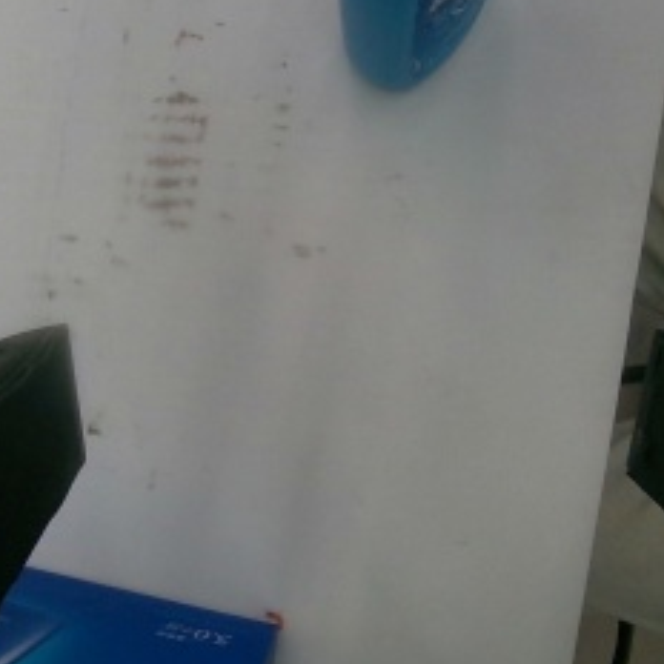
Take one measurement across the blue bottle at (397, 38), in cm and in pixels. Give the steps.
Physical size ≈ 5.7 cm
Endpoints: (344, 38), (462, 38)
Apparent size = 462 - 344 = 118 px
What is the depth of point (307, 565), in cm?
31.4
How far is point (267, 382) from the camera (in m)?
0.318
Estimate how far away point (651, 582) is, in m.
0.417
